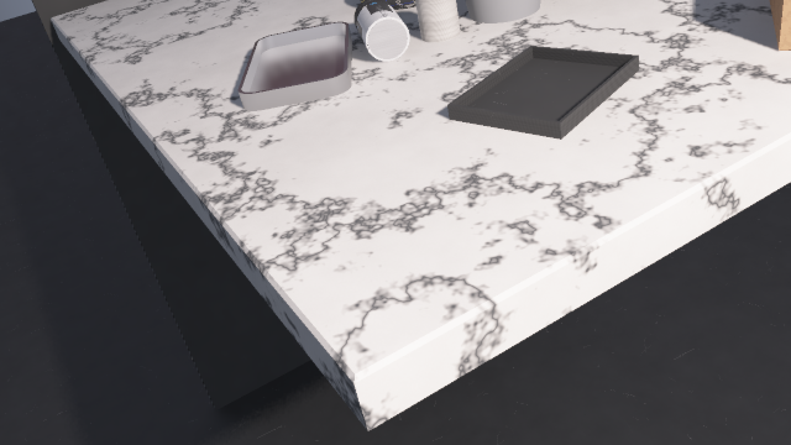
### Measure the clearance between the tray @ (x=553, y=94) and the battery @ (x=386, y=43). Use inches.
3.7

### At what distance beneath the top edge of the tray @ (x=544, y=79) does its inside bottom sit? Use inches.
0.3

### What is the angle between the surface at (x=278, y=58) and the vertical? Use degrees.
90

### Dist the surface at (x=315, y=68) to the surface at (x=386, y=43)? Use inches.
2.3

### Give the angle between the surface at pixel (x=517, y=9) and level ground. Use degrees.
83

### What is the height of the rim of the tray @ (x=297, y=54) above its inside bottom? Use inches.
0.4

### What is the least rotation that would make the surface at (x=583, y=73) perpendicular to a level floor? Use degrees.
90

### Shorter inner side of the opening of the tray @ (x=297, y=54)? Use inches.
2.9

